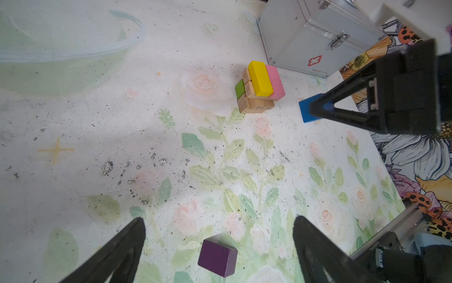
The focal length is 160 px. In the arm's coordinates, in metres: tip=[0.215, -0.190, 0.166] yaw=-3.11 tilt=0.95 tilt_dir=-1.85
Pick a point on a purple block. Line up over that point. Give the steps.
Purple block: pixel (218, 257)
Where the gripper would land: (175, 219)
Gap right in the picture ≈ 0.057 m
Gap up in the picture ≈ -0.044 m
Picture right, in the arm's axes = (cos(yaw), sin(yaw)) = (cos(-3.11), sin(-3.11)) = (-1.000, -0.032)
Picture up, in the arm's axes = (-sin(yaw), cos(yaw)) = (0.032, -1.000)
Move = gap right · picture right + gap up · picture up = 0.057 · (-1.000, -0.032) + (-0.044) · (0.032, -1.000) = (-0.058, 0.042) m
Goal = tip + move = (0.215, -0.190) + (-0.058, 0.042) = (0.157, -0.148) m
Length of the move = √((-0.058)² + 0.042²) = 0.072 m
Lined up to begin with (within 0.02 m)? 0.072 ≥ 0.02, so no
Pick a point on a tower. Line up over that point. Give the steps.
Tower: pixel (259, 85)
Where the gripper would land: (175, 219)
Gap right in the picture ≈ 0.109 m
Gap up in the picture ≈ 0.195 m
Picture right, in the arm's axes = (cos(yaw), sin(yaw)) = (cos(-3.11), sin(-3.11)) = (-1.000, -0.032)
Picture up, in the arm's axes = (-sin(yaw), cos(yaw)) = (0.032, -1.000)
Move = gap right · picture right + gap up · picture up = 0.109 · (-1.000, -0.032) + 0.195 · (0.032, -1.000) = (-0.103, -0.198) m
Goal = tip + move = (0.215, -0.190) + (-0.103, -0.198) = (0.112, -0.388) m
Length of the move = √((-0.103)² + (-0.198)²) = 0.223 m
Lined up to begin with (within 0.02 m)? 0.223 ≥ 0.02, so no
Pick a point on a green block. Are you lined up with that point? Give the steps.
Green block: pixel (240, 88)
Where the gripper would land: (175, 219)
Gap right in the picture ≈ 0.105 m
Gap up in the picture ≈ 0.228 m
Picture right, in the arm's axes = (cos(yaw), sin(yaw)) = (cos(-3.11), sin(-3.11)) = (-1.000, -0.032)
Picture up, in the arm's axes = (-sin(yaw), cos(yaw)) = (0.032, -1.000)
Move = gap right · picture right + gap up · picture up = 0.105 · (-1.000, -0.032) + 0.228 · (0.032, -1.000) = (-0.098, -0.231) m
Goal = tip + move = (0.215, -0.190) + (-0.098, -0.231) = (0.117, -0.421) m
Length of the move = √((-0.098)² + (-0.231)²) = 0.251 m
Lined up (within 0.02 m)? 0.251 ≥ 0.02, so no
